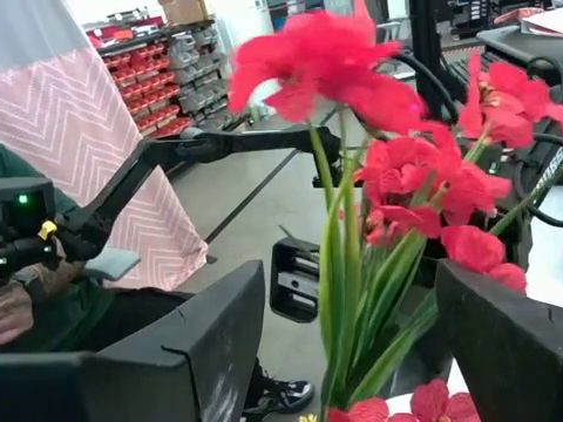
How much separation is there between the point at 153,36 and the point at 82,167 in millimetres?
2340

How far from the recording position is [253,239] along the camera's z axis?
247.0 centimetres

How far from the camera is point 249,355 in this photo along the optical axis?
0.292 ft

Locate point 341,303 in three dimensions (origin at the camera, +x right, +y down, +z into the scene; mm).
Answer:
(24, 36, 146)

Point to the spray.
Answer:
(405, 176)

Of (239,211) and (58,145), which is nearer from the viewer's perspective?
(58,145)

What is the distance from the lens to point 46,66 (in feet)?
5.543

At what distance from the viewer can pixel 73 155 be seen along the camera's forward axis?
179.5 cm

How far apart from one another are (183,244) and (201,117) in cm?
208.8

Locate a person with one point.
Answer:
(1, 320)

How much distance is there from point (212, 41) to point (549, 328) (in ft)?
14.937

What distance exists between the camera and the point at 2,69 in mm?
1525

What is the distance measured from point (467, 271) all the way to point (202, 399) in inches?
2.66

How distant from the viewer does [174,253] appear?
2308 mm

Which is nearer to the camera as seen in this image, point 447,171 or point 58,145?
point 447,171

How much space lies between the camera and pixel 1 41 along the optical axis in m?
1.527

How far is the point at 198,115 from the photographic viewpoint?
4052 millimetres

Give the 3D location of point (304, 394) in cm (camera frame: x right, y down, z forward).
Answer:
(7.5, 58.7, 120.7)

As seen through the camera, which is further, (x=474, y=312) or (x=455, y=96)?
(x=455, y=96)
